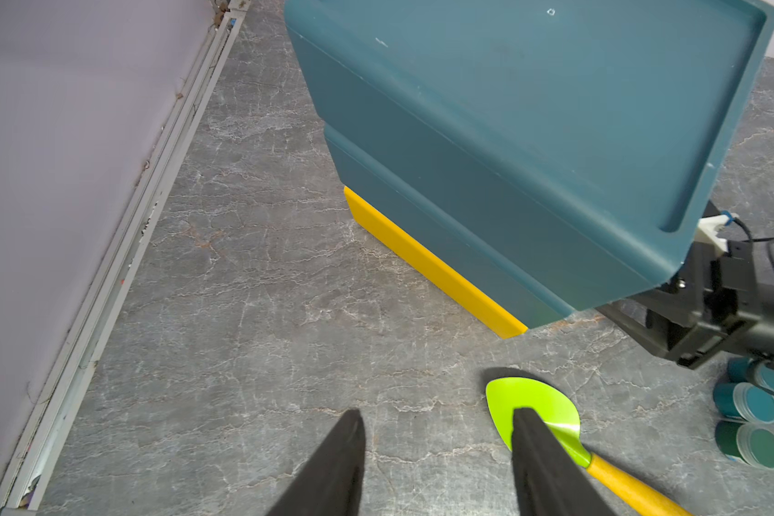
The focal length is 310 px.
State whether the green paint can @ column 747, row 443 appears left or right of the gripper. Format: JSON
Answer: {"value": "right"}
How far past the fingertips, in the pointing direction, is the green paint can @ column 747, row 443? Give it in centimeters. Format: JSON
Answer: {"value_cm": 11}
